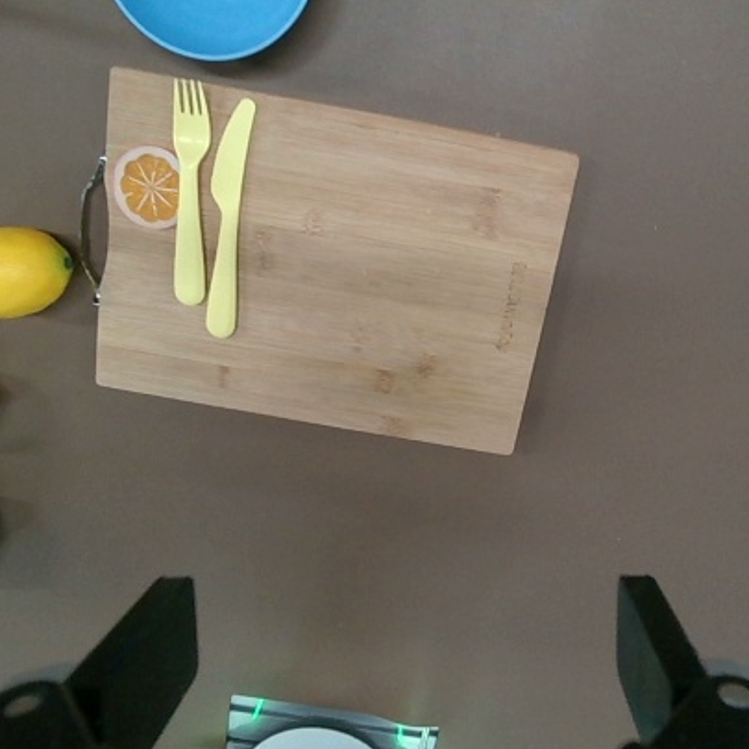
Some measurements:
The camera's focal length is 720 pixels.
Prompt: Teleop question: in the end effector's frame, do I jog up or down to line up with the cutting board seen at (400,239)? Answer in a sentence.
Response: Shift up.

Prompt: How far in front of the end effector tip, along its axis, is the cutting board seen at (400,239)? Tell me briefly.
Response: 363 millimetres ahead.

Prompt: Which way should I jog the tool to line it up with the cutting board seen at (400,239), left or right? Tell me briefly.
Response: Should be left.

